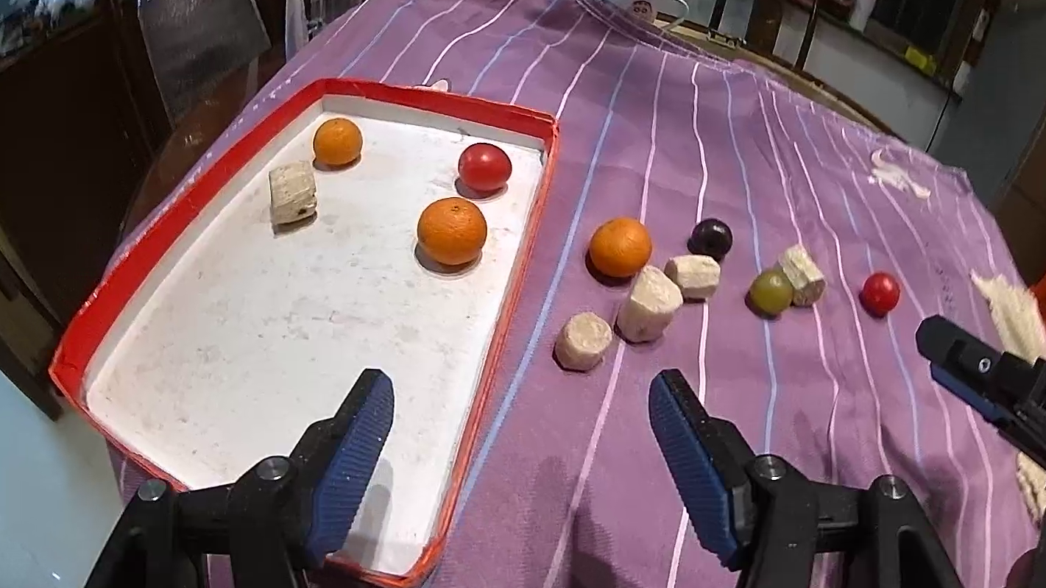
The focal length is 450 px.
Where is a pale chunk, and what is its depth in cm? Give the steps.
Position in the image: (584, 340)
Endpoints: (569, 370), (596, 315)
Size in pixels = sqrt((596 - 569)^2 + (370 - 315)^2) = 61 px
True size ≈ 2.8 cm
Depth = focal length * true size / size in pixels = 450 * 2.8 / 61 = 20.7 cm
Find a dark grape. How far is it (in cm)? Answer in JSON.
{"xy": [710, 238], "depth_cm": 26.8}
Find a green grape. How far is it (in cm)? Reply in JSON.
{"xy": [771, 291], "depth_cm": 23.9}
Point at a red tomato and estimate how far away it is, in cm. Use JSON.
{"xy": [880, 294], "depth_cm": 25.2}
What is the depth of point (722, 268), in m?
0.273
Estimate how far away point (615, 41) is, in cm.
54.7
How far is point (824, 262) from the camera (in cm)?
29.2
